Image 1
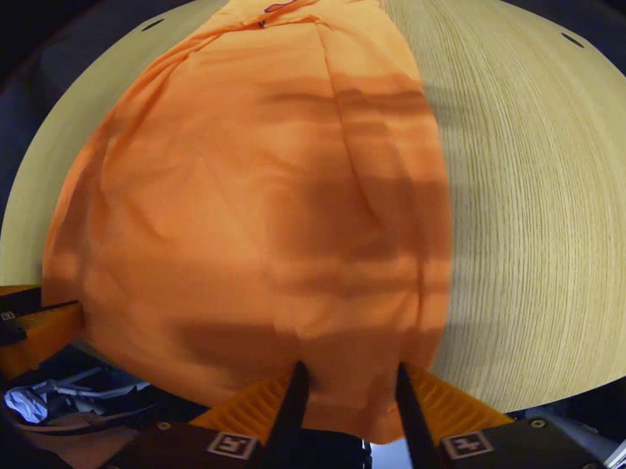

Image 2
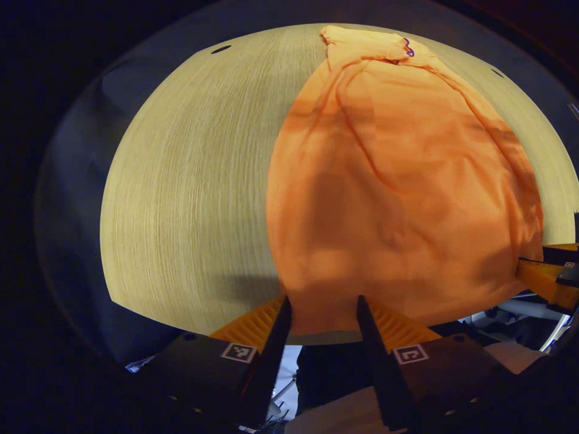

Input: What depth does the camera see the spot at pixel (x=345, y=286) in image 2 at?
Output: Roughly 13.9cm.
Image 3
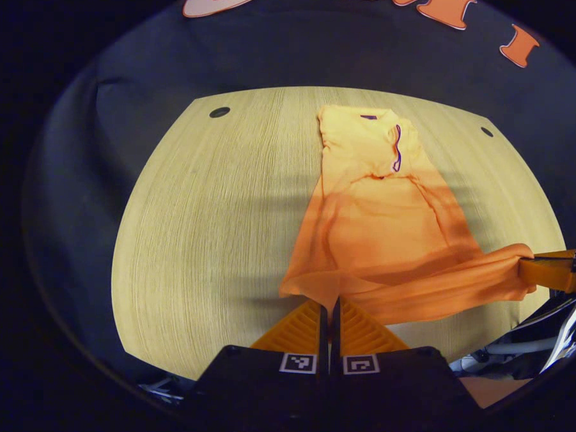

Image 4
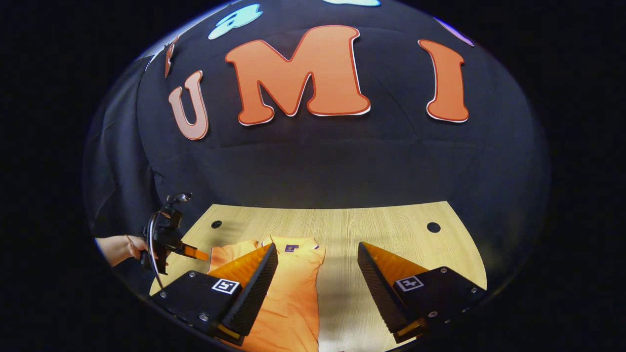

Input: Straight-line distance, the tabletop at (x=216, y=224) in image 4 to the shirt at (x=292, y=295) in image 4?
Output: Roughly 47.0cm.
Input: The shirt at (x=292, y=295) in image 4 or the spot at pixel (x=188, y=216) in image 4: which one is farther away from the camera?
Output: The spot at pixel (x=188, y=216) in image 4.
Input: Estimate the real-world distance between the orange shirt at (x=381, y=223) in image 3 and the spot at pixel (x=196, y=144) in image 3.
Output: Roughly 43.2cm.
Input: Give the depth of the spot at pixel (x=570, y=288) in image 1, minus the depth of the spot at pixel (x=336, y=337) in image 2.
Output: -3.5cm.
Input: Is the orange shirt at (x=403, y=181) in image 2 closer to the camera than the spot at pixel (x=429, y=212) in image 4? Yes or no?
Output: Yes.
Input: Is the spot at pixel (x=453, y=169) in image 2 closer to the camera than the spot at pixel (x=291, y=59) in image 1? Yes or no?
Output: Yes.
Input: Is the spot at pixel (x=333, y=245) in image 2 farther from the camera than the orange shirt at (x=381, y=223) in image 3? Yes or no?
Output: No.
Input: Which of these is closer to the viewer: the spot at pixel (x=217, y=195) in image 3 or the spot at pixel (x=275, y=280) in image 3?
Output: The spot at pixel (x=275, y=280) in image 3.
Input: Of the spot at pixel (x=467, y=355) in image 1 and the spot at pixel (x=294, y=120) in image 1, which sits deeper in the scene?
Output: The spot at pixel (x=294, y=120) in image 1.
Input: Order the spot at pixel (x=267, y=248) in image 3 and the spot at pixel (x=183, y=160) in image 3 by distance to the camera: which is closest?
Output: The spot at pixel (x=267, y=248) in image 3.
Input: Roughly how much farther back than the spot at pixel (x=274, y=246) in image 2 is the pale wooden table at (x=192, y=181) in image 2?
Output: Roughly 3.0cm.
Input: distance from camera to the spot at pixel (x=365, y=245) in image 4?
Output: Roughly 13.1cm.
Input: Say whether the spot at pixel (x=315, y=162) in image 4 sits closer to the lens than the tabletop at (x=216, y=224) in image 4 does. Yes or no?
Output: Yes.
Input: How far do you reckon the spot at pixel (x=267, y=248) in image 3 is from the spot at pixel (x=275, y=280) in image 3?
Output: Roughly 5.1cm.
